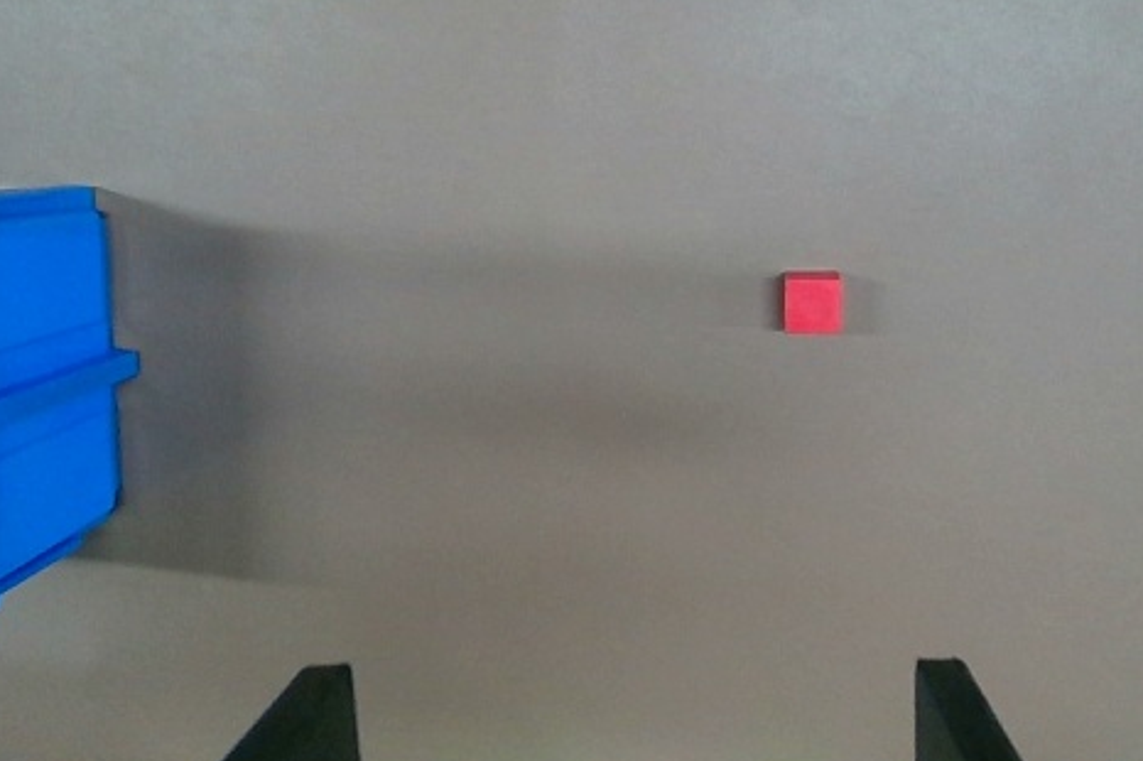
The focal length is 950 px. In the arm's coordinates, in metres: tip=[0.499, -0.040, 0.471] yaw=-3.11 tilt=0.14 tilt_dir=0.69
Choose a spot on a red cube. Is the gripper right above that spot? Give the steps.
Red cube: pixel (810, 300)
Where the gripper would land: (755, 275)
Offset right in the picture ~ 0.037 m
Offset up in the picture ~ -0.011 m
Picture right, in the arm's axes = (cos(yaw), sin(yaw)) = (cos(-3.11), sin(-3.11)) = (-1.000, -0.032)
Picture up, in the arm's axes = (-sin(yaw), cos(yaw)) = (0.032, -1.000)
Move = offset right * picture right + offset up * picture up = 0.037 * (-1.000, -0.032) + (-0.011) * (0.032, -1.000) = (-0.037, 0.010) m
Target = tip + move = (0.499, -0.040) + (-0.037, 0.010) = (0.462, -0.030) m
Distance to move = sqrt((-0.037)**2 + 0.010**2) = 0.038 m
Lined up (within 0.02 m)? 0.038 >= 0.02, so no
